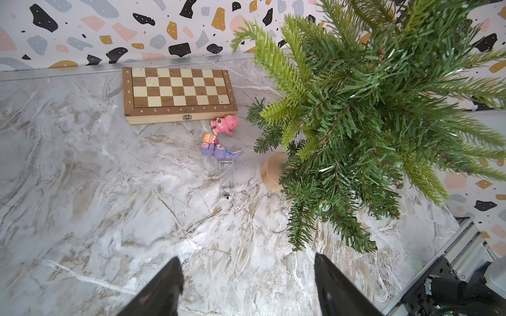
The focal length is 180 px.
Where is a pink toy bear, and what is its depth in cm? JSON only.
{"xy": [224, 125], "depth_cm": 41.8}
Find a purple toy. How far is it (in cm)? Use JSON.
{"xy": [217, 149], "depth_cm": 38.5}
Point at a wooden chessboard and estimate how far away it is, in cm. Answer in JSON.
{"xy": [166, 94], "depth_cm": 39.3}
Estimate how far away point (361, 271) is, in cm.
41.3
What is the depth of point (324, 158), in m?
0.219
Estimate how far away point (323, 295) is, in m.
0.083
